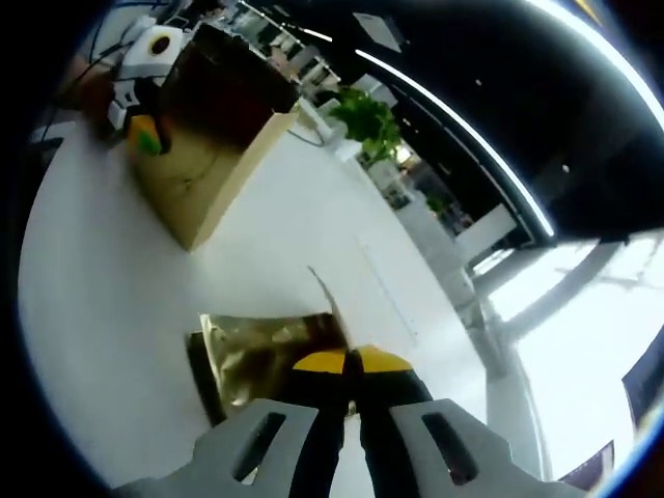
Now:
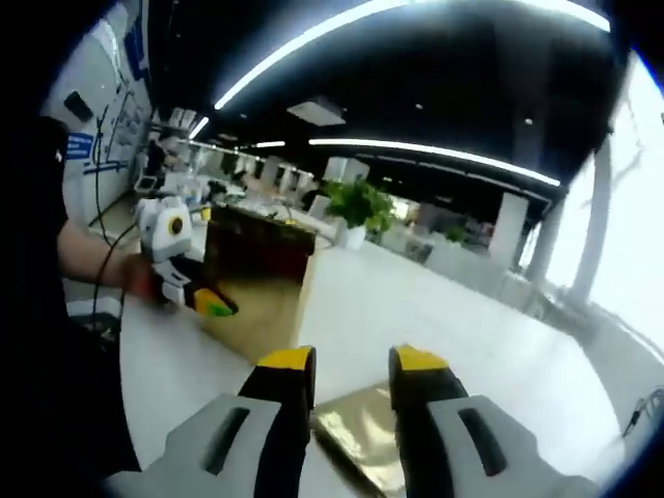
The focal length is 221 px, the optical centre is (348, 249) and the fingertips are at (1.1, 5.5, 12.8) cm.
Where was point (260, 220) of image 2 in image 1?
[242, 49]
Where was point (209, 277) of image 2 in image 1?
[159, 106]
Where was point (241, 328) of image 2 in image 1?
[162, 176]
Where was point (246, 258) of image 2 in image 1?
[204, 94]
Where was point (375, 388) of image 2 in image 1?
[280, 325]
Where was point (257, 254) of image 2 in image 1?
[219, 92]
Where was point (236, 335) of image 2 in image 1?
[156, 185]
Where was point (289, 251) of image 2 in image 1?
[256, 101]
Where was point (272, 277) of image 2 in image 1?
[221, 126]
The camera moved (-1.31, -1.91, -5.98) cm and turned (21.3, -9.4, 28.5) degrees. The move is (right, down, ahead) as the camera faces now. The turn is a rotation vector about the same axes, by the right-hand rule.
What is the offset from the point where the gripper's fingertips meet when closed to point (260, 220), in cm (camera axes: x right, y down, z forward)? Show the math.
Same point in image 1: (242, 49)
Lens distortion: too large to triangulate
Depth ≈ 19.6 cm
Right of the camera ≈ -8.3 cm
Down from the camera ≈ -2.8 cm
From the fingertips = (right, down, depth) - fingertips = (-8.3, -2.8, 19.6) - (1.1, 5.5, 12.8) = (-9.4, -8.3, 6.8) cm
Is that point where the fingertips would close? no
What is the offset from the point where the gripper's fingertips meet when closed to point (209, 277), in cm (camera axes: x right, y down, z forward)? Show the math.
Same point in image 1: (159, 106)
Lens distortion: too large to triangulate
Depth ≈ 21.6 cm
Right of the camera ≈ -16.1 cm
Down from the camera ≈ 3.2 cm
From the fingertips = (right, down, depth) - fingertips = (-16.1, 3.2, 21.6) - (1.1, 5.5, 12.8) = (-17.2, -2.3, 8.8) cm
Is that point where the fingertips would close? no
